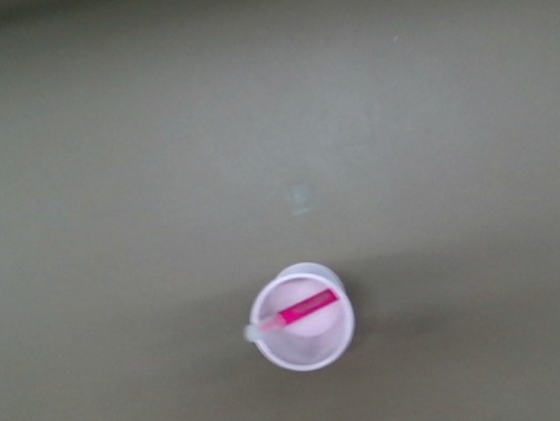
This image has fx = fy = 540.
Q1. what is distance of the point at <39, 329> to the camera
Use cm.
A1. The camera is 59.1 cm from the point at <39, 329>.

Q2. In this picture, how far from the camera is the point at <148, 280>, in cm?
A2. The point at <148, 280> sits about 57.8 cm away.

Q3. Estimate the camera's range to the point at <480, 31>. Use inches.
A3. Its depth is about 21.0 in.

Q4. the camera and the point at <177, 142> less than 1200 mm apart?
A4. yes

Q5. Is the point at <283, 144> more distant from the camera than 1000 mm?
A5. no

